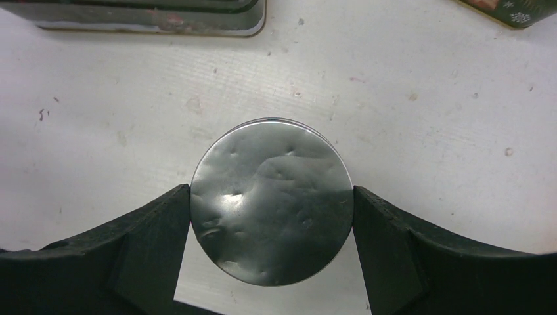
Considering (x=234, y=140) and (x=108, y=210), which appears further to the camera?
(x=108, y=210)

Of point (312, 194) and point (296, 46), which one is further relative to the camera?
point (296, 46)

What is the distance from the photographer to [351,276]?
0.683 ft

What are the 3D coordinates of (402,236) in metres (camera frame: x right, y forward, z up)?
(0.039, 0.089, -0.025)

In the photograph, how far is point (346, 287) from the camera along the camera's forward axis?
20.9 cm

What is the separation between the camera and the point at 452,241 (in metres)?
0.078

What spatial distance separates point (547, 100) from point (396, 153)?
0.110 meters

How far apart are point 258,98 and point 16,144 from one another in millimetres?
184

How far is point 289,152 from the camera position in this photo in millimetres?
135

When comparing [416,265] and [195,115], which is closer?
[416,265]

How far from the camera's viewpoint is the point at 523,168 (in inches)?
7.85

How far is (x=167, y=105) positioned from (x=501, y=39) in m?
0.238

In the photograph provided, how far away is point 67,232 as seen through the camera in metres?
0.213

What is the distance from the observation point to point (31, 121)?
8.19 inches

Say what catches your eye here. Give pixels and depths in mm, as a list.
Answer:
- silver lid (271, 200): 136 mm

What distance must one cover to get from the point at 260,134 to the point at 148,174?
0.115 m

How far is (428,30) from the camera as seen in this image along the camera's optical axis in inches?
7.70

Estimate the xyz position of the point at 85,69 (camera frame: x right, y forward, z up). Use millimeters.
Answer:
(-139, 204, 64)
